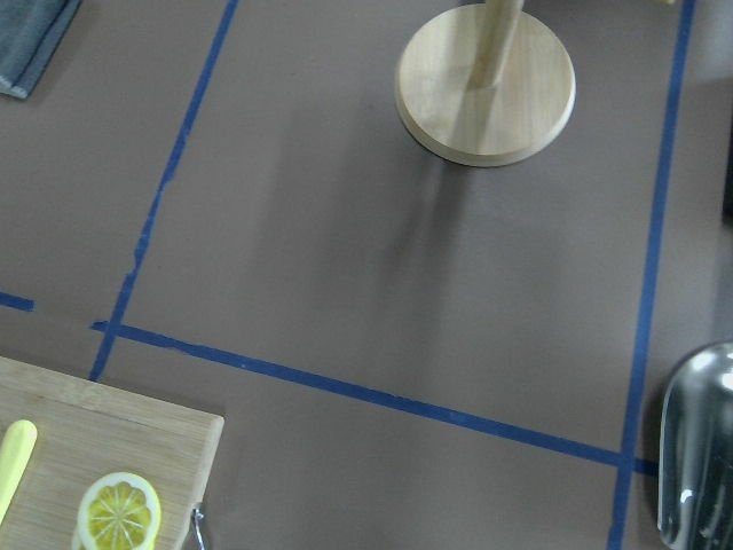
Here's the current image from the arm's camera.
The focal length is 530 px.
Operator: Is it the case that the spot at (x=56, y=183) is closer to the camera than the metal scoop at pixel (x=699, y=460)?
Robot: no
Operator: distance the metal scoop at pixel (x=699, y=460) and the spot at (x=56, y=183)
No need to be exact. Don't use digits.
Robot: fifty-four centimetres
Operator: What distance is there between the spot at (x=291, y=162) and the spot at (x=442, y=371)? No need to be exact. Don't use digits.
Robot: twenty-one centimetres
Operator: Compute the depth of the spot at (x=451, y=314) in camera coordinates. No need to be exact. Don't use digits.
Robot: forty-one centimetres
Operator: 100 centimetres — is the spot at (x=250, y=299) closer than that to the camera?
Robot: yes
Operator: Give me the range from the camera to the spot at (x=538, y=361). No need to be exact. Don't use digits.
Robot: forty centimetres
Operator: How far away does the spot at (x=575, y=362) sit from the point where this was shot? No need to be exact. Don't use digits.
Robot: forty centimetres
